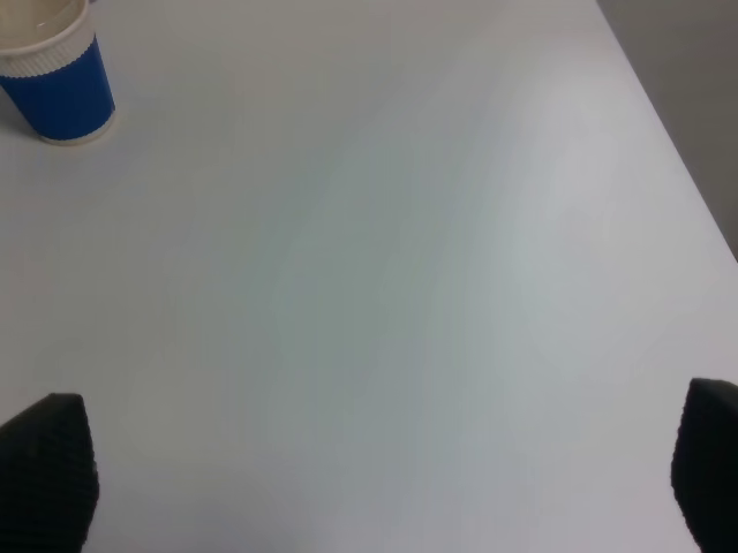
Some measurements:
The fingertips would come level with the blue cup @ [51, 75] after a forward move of 34.2 cm.
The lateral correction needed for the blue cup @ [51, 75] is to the left.
